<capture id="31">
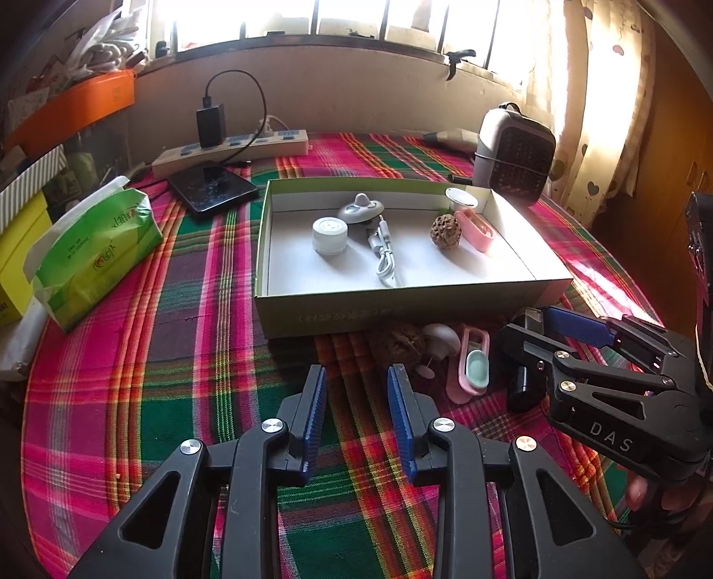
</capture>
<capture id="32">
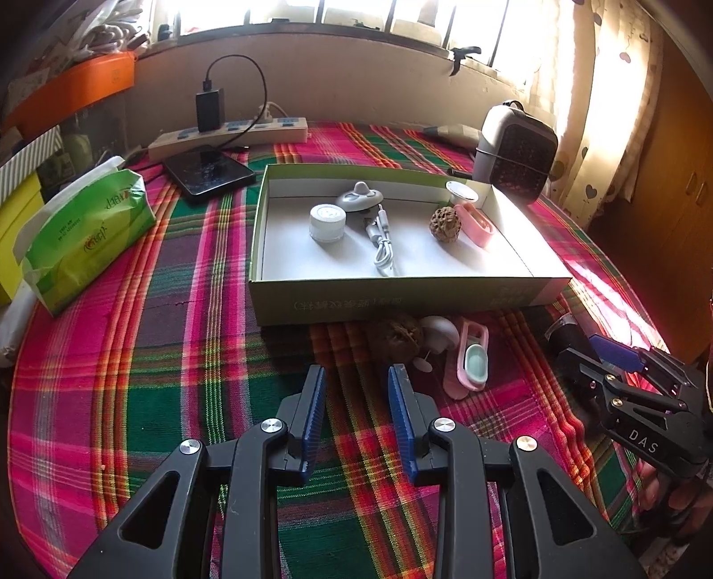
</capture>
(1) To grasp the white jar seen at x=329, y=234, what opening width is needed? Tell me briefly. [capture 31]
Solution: Around 3 cm, I'd say.
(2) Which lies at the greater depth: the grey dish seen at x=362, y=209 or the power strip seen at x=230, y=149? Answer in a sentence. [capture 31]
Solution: The power strip is deeper.
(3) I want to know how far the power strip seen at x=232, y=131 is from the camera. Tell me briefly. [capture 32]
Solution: Close to 31 cm.
